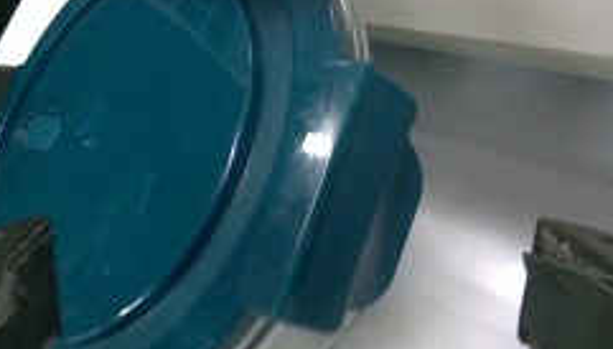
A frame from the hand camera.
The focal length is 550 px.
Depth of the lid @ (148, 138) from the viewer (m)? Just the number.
0.134
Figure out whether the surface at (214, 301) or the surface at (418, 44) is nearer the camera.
surface at (214, 301)
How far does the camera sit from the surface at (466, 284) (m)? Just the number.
0.149
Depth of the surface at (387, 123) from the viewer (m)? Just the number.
0.108
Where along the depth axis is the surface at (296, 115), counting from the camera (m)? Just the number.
0.111
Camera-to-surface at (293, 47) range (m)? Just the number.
0.118
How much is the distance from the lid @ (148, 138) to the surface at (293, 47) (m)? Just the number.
0.043
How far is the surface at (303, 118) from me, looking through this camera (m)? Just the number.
0.109
